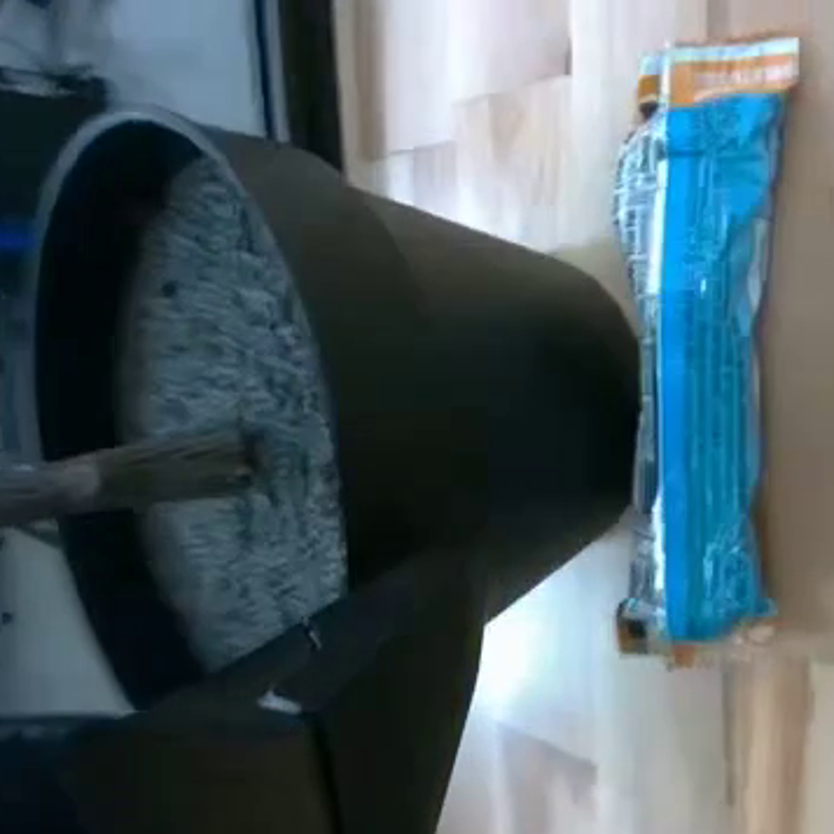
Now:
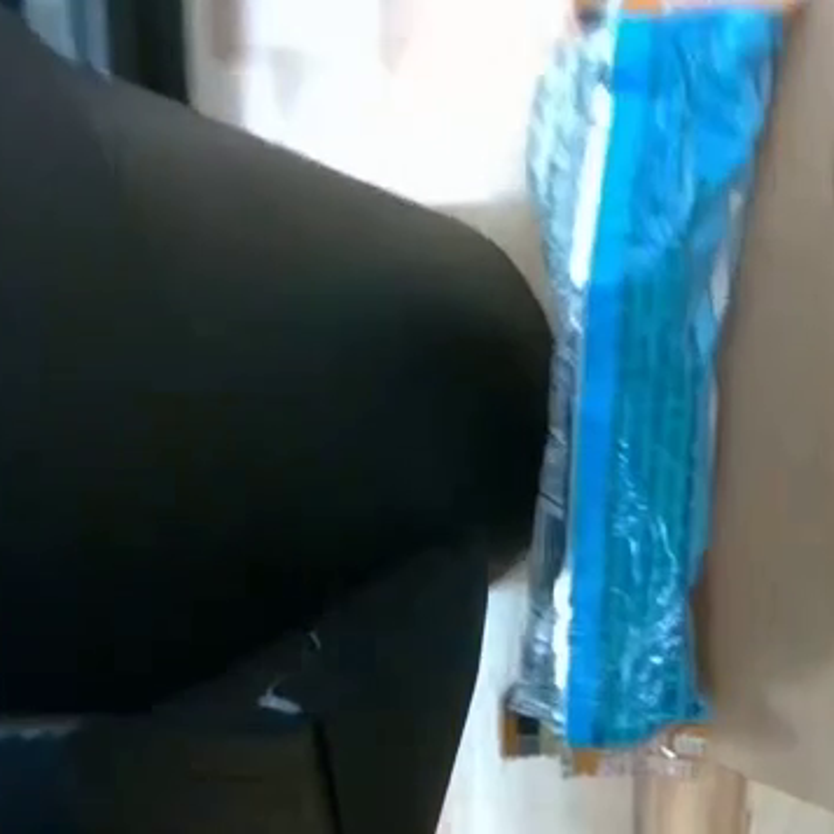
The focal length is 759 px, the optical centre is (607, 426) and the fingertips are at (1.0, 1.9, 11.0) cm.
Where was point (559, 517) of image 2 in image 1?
[652, 460]
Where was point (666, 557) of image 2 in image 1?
[730, 481]
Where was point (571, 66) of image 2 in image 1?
[639, 145]
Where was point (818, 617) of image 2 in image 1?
out of view
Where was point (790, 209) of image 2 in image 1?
[801, 223]
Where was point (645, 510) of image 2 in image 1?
[711, 447]
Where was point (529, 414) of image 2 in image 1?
[624, 392]
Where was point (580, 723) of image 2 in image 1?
[677, 616]
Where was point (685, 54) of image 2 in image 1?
[715, 130]
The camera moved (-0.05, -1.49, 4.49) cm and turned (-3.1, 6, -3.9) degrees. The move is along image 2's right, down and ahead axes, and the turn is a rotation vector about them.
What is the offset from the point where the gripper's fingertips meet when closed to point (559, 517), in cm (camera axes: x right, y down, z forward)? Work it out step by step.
In image 1: (652, 460)
Lens distortion: small
With the camera's turn undone = (652, 460) rotated by (3.1, -6, 3.9) degrees = (571, 419)
Disparity in y = 419 - 517 = -98 px
Pixels from centre = 419 - 426 = -7 px
Depth = (focal length * move down - pixels from centre * move ahead) / disparity = (759 * (-1.49) - (-7) * 4.49) / (-98) = (-1130.91 - (-31.43)) / (-98) = -1099.48 / (-98) = 11.2 cm
Right of the camera = (x - centre x) * depth / focal length = (559 - 607) * 11.2 / 759 = -0.7 cm
Down from the camera = (y - centre y) * depth / focal length = (517 - 426) * 11.2 / 759 = 1.3 cm
From the fingertips = (right, down, depth) - fingertips = (-0.7, 1.3, 11.2) - (1.0, 1.9, 11.0) = (-1.7, -0.6, 0.2) cm
Between the fingers? yes
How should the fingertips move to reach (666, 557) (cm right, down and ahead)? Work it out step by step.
In image 1: (730, 481)
Lens distortion: small
With the camera's turn undone = (730, 481) rotated by (3.1, -6, 3.9) degrees = (647, 445)
Disparity in y = 445 - 557 = -112 px
Pixels from centre = 445 - 426 = 19 px
Depth = (focal length * move down - pixels from centre * move ahead) / disparity = (759 * (-1.49) - 19 * 4.49) / (-112) = (-1130.91 - 85.31) / (-112) = -1216.22 / (-112) = 10.9 cm
Right of the camera = (x - centre x) * depth / focal length = (666 - 607) * 10.9 / 759 = 0.8 cm
Down from the camera = (y - centre y) * depth / focal length = (557 - 426) * 10.9 / 759 = 1.9 cm
From the fingertips = (right, down, depth) - fingertips = (0.8, 1.9, 10.9) - (1.0, 1.9, 11.0) = (-0.2, 0.0, -0.1) cm
Between the fingers? yes
